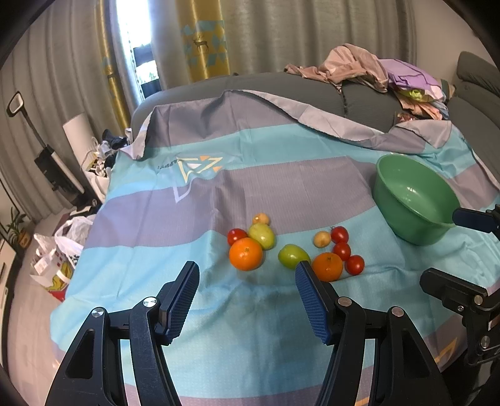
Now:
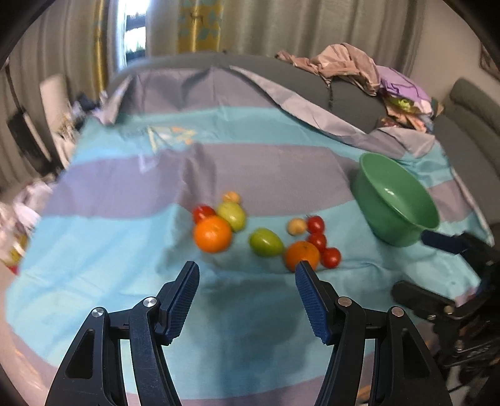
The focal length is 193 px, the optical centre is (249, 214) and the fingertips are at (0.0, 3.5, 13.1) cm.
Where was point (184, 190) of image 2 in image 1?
[218, 217]
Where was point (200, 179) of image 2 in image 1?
[231, 205]
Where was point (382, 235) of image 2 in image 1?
[406, 237]
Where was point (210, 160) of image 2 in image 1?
[238, 185]
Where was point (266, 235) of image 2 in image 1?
[292, 250]
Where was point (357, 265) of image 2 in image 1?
[380, 270]
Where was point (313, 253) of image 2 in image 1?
[337, 262]
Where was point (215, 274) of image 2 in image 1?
[249, 289]
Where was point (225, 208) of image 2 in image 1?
[255, 229]
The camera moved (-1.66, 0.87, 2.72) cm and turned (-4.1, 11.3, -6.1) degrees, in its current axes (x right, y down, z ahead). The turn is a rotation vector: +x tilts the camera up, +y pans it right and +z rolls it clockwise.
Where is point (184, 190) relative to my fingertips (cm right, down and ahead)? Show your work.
Match in image 1: (218, 217)
Lens distortion: small
With the camera's turn undone = (218, 217) rotated by (4.1, -11.3, 6.1) degrees = (178, 197)
Parallax in y = 197 - 190 = 7 px, too small to triangulate
Depth ≈ 26.4 cm
Right of the camera ≈ -9.2 cm
Down from the camera ≈ -3.4 cm
Offset = (right, down, depth) - fingertips = (-9.2, -3.4, 26.4) - (0.0, 3.5, 13.1) = (-9.2, -6.9, 13.3) cm
Is that point where the fingertips would close? no
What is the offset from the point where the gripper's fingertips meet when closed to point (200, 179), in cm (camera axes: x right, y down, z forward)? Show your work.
Match in image 1: (231, 205)
Lens distortion: small
With the camera's turn undone = (231, 205) rotated by (4.1, -11.3, 6.1) degrees = (193, 186)
Parallax in x = 193 - 200 = -7 px, too small to triangulate
Depth ≈ 30.2 cm
Right of the camera ≈ -7.9 cm
Down from the camera ≈ -5.6 cm
Offset = (right, down, depth) - fingertips = (-7.9, -5.6, 30.2) - (0.0, 3.5, 13.1) = (-7.9, -9.1, 17.1) cm
Is that point where the fingertips would close? no
